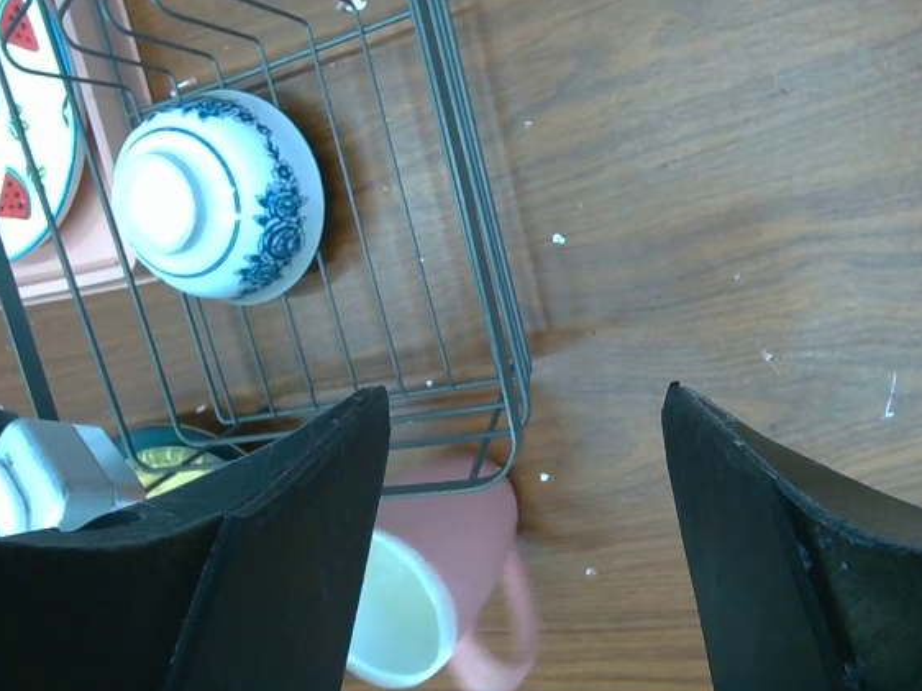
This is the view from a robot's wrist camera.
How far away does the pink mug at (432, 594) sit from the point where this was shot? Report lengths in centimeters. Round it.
29 cm.
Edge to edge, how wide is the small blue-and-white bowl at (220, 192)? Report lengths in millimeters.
104 mm.
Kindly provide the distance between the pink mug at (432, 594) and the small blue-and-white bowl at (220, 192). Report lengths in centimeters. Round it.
22 cm.
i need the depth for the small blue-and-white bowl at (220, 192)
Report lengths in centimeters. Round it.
31 cm.
